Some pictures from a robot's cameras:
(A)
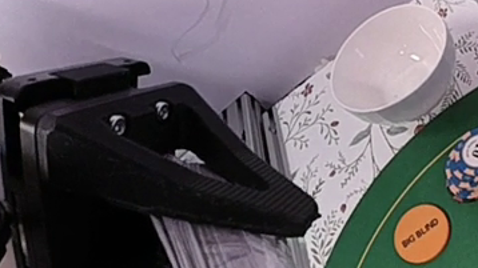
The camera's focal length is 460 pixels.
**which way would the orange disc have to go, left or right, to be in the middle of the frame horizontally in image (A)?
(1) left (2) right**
(1)

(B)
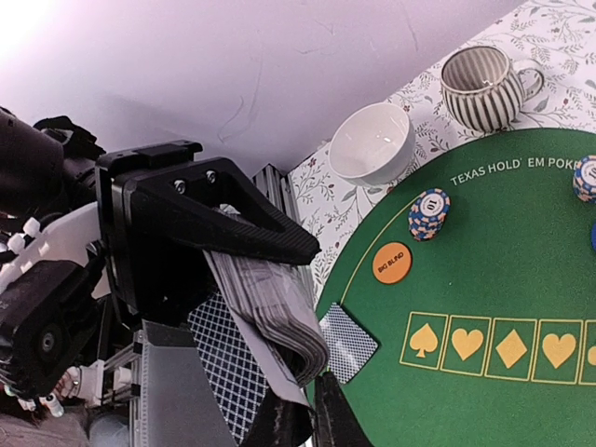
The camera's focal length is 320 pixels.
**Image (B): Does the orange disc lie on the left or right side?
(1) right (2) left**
(1)

